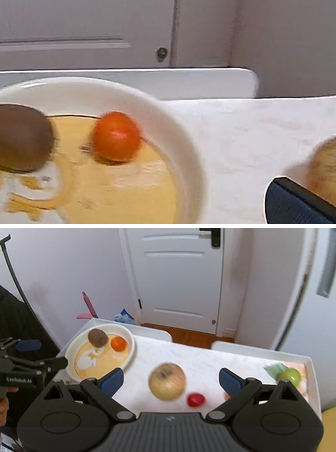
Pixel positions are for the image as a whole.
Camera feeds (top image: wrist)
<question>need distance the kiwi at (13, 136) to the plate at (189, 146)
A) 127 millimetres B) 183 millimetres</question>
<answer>A</answer>
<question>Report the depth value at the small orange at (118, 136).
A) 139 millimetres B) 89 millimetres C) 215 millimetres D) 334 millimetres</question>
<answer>D</answer>
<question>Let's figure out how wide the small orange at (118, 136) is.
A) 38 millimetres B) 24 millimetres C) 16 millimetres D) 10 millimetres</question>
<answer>A</answer>
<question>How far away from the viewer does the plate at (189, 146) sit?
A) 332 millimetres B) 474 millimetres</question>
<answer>A</answer>
